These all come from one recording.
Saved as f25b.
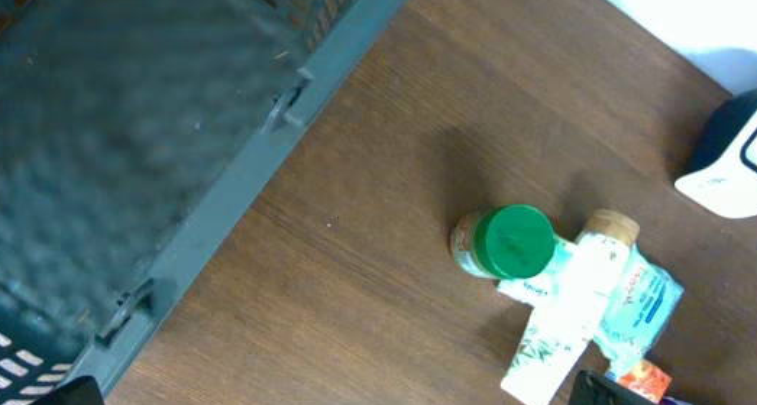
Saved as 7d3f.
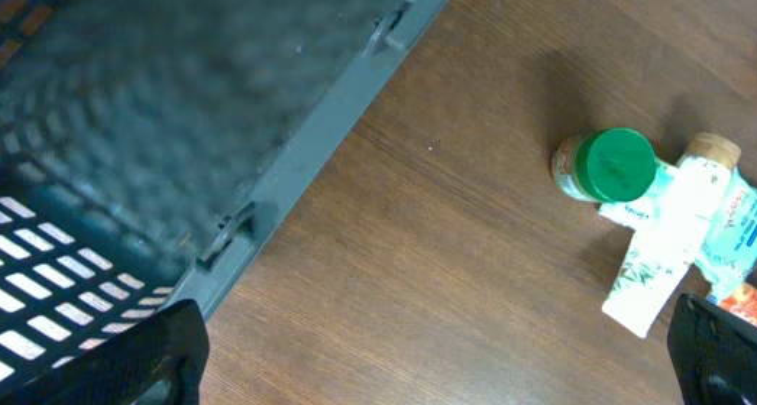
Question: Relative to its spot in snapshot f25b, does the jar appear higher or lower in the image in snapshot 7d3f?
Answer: higher

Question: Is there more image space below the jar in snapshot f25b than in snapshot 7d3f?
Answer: no

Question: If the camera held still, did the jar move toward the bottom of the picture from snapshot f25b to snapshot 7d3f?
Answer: no

